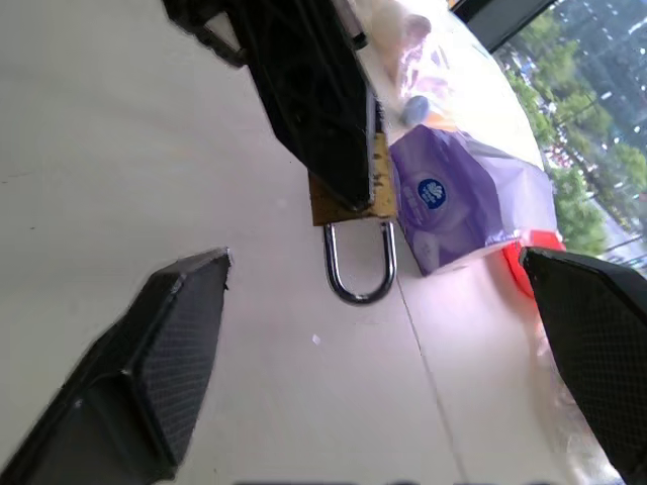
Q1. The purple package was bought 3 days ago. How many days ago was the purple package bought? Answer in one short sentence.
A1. The purple package was bought 3 days ago.

Q2. What's the z-distance of the point at (342, 426) from the camera, in mm?
A2. 230

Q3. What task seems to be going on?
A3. The gripper seems to be reaching toward a padlock to handle it.

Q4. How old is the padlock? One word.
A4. Unknown

Q5. For this image, determine the depth of the point at (580, 328). Answer in mm.
A5. 77

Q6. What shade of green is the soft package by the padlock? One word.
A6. Purple

Q7. how far away is the padlock at pixel (355, 197) from the camera in this shot
Answer in mm.
A7. 112

